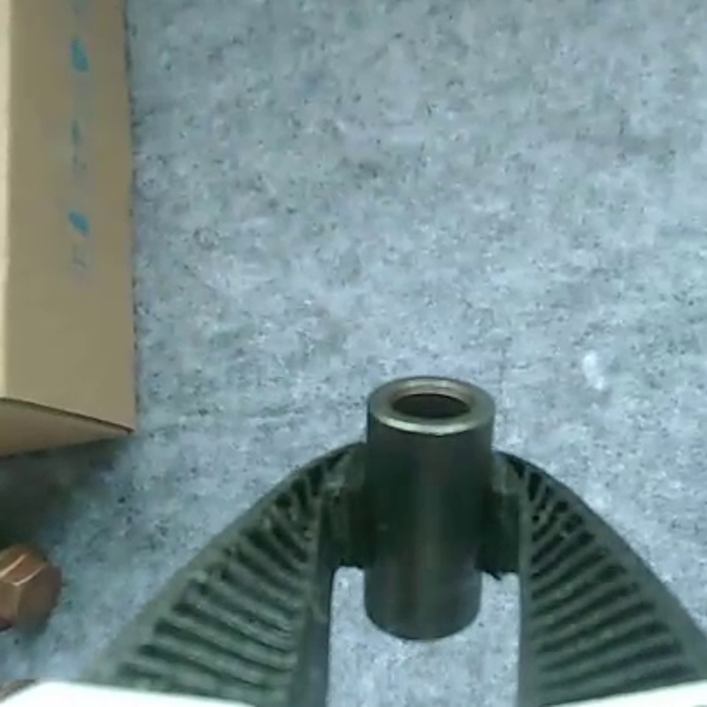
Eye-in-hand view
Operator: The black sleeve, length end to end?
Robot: About 3.9 cm.
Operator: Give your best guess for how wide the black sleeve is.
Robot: About 1.8 cm.
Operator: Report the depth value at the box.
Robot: About 16.9 cm.
